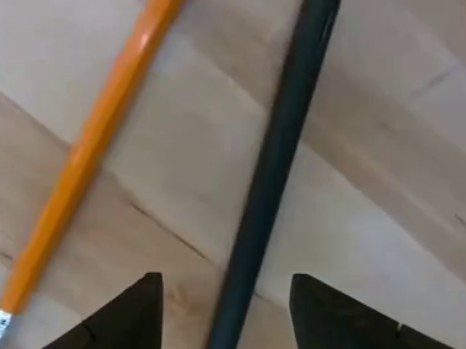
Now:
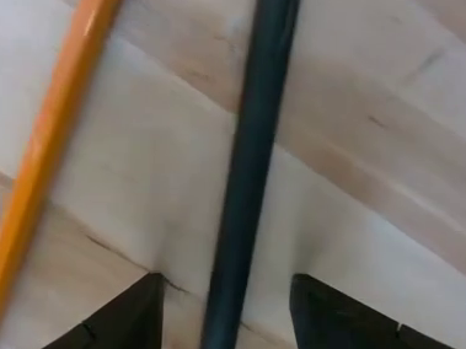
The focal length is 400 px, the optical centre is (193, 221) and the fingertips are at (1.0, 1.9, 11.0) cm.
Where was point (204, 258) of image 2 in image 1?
[227, 234]
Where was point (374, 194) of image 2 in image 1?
[376, 189]
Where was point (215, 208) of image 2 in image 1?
[242, 191]
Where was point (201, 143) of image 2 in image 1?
[236, 131]
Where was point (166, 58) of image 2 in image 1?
[214, 53]
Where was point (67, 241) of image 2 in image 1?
[111, 205]
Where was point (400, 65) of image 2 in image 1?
[410, 81]
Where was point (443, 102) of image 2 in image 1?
[444, 117]
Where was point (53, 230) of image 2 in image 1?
[101, 194]
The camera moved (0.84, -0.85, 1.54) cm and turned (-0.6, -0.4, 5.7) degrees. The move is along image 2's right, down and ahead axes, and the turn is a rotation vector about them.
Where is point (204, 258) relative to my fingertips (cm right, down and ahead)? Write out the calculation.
In image 1: (227, 234)
Lens distortion: small
Corrected for the turn = (227, 234) rotated by (0.6, 0.4, -5.7) degrees = (231, 226)
Shift in y = 226 - 258 = -32 px
Pixels from centre = 226 - 221 = 5 px
Depth = (focal length * move down - pixels from centre * move ahead) / shift = (400 * (-0.85) - 5 * 1.54) / (-32) = (-340 - 7.7) / (-32) = -347.7 / (-32) = 10.9 cm
Right of the camera = (x - centre x) * depth / focal length = (204 - 193) * 10.9 / 400 = 0.3 cm
Down from the camera = (y - centre y) * depth / focal length = (258 - 221) * 10.9 / 400 = 1.0 cm
Offset = (right, down, depth) - fingertips = (0.3, 1.0, 10.9) - (1.0, 1.9, 11.0) = (-0.7, -0.9, -0.1) cm
Would closing now pinch that exact spot? yes
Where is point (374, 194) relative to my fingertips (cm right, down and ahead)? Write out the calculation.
In image 1: (376, 189)
Lens distortion: small
Corrected for the turn = (376, 189) rotated by (0.6, 0.4, -5.7) degrees = (375, 166)
Shift in y = 166 - 194 = -28 px
Pixels from centre = 166 - 221 = -55 px
Depth = (focal length * move down - pixels from centre * move ahead) / shift = (400 * (-0.85) - (-55) * 1.54) / (-28) = (-340 - (-84.7)) / (-28) = -255.3 / (-28) = 9.1 cm
Right of the camera = (x - centre x) * depth / focal length = (374 - 193) * 9.1 / 400 = 4.1 cm
Down from the camera = (y - centre y) * depth / focal length = (194 - 221) * 9.1 / 400 = -0.6 cm
Offset = (right, down, depth) - fingertips = (4.1, -0.6, 9.1) - (1.0, 1.9, 11.0) = (3.1, -2.5, -1.9) cm
Would closing now pinch that exact spot? no
